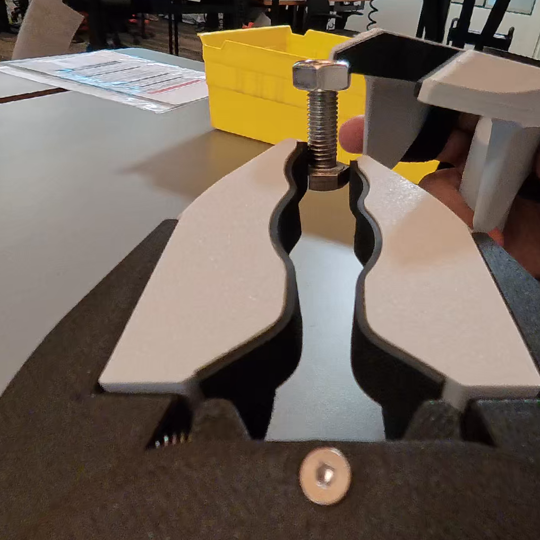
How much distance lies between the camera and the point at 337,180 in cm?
12.9

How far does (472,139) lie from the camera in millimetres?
177

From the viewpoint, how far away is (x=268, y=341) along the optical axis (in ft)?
0.245

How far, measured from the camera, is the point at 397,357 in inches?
2.74

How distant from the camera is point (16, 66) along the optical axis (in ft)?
2.087

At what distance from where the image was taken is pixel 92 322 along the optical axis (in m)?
0.082

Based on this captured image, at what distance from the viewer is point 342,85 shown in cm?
11.7

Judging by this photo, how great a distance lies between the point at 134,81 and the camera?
24.38 inches

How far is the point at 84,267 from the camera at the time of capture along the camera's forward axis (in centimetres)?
28.3
